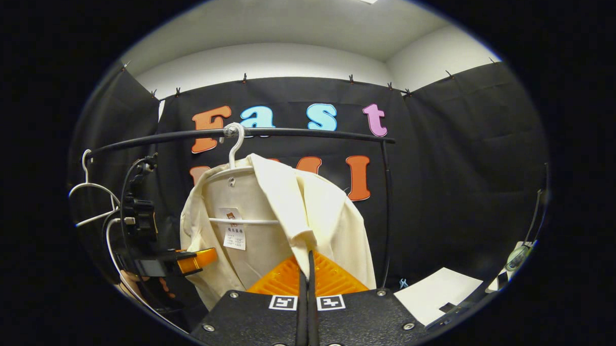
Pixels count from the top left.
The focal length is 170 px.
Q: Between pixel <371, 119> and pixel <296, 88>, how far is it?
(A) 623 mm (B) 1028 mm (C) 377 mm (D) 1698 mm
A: (A) 623 mm
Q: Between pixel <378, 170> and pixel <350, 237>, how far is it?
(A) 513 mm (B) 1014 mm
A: (B) 1014 mm
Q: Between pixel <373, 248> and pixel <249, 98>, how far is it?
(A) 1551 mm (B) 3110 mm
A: (A) 1551 mm
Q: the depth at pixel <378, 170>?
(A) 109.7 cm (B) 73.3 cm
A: (A) 109.7 cm
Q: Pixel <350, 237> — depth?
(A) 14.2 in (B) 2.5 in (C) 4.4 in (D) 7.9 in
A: (D) 7.9 in
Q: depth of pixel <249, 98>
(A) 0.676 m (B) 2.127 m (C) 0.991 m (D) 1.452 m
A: (C) 0.991 m
